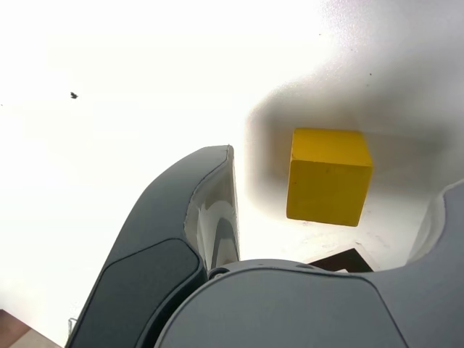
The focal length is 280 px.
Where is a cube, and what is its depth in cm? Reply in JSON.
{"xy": [328, 175], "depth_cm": 14.4}
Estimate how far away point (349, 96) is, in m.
0.16
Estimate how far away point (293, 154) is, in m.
0.15
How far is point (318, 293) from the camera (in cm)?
5.5
